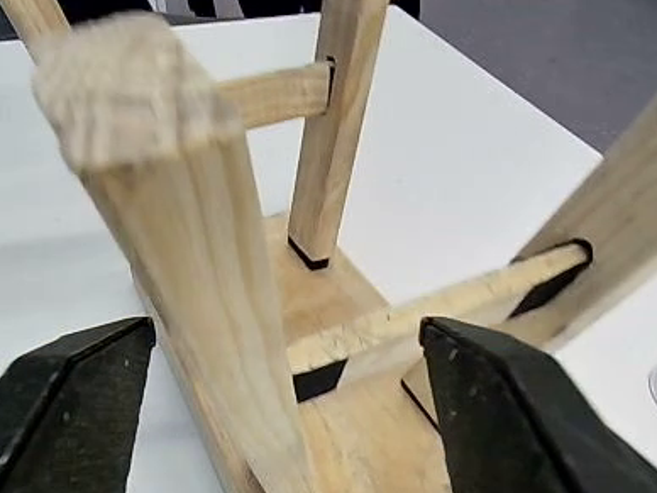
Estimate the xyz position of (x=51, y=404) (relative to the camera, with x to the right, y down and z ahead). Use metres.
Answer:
(-0.035, 0.020, 0.061)

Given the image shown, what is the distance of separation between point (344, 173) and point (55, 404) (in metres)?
0.251

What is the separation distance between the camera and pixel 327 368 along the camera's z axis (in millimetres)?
149

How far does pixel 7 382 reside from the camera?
0.064m

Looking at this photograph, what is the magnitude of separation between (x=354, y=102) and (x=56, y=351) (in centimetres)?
21.9

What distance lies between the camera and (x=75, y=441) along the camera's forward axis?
0.066m

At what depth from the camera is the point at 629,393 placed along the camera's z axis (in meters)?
0.316

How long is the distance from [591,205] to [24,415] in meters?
0.181

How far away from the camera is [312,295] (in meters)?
0.340

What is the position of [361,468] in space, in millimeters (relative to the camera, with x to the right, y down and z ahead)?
(17, 111, 248)

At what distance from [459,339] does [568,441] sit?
0.028 meters

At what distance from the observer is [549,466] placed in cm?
5.8

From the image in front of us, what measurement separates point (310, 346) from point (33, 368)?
0.090 metres

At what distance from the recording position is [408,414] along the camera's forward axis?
10.76 inches

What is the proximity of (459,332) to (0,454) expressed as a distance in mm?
70

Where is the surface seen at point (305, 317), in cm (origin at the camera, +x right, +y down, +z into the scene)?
(-1.5, 4.6, 32.5)

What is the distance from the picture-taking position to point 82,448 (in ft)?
0.220

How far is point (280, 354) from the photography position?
11.7 centimetres
